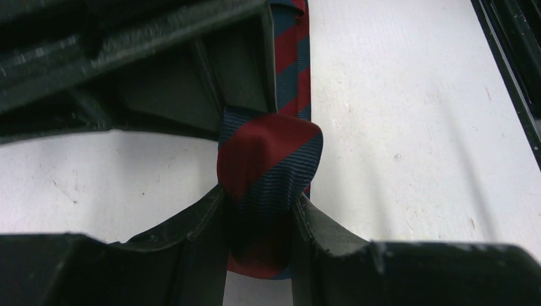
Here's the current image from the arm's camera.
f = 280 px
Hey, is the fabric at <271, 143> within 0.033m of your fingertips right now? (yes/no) no
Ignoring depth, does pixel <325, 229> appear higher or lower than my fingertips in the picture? lower
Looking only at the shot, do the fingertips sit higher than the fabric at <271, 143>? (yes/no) no
